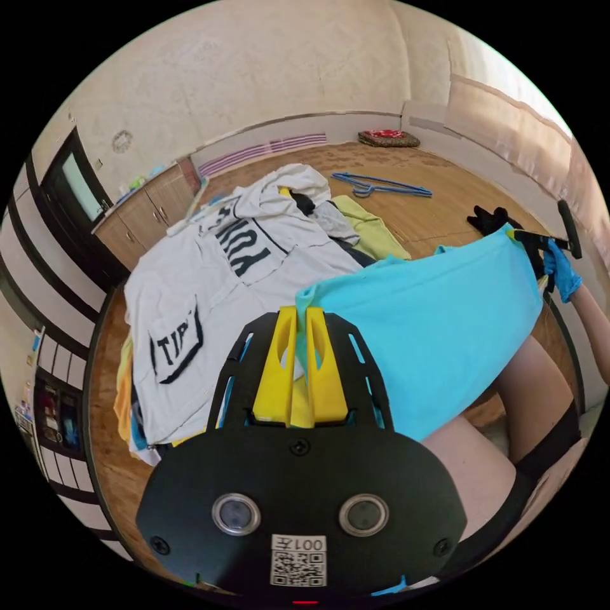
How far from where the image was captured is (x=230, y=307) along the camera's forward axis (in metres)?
0.258

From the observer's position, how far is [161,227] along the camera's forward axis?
43.21 inches

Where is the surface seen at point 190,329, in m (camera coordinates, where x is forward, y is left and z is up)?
(0.260, 0.194, -0.034)

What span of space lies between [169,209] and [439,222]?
1.721 meters

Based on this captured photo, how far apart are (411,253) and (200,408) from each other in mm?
507

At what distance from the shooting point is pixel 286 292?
11.07 inches

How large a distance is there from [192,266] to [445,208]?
0.822 m

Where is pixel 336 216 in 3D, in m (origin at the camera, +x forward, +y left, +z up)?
(0.389, -0.069, 0.218)

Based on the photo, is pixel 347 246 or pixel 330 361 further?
pixel 347 246

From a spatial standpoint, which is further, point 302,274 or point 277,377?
point 302,274

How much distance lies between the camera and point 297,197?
1.171ft

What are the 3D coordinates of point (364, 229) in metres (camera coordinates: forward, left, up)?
(0.420, -0.146, 0.205)

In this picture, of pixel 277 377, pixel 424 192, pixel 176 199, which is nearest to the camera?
pixel 277 377

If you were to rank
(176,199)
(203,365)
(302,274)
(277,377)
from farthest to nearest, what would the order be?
(176,199)
(302,274)
(203,365)
(277,377)

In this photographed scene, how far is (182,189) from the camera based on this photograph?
978 millimetres

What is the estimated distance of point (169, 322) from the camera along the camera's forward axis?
0.286 meters

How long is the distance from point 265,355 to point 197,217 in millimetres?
548

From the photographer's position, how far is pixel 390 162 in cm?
81.9

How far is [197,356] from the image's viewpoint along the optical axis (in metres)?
0.236

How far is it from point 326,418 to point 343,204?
48.2 centimetres

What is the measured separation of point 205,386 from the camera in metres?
0.216

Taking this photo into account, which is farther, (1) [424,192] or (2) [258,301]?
(1) [424,192]

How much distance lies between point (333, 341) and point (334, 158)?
1345 millimetres
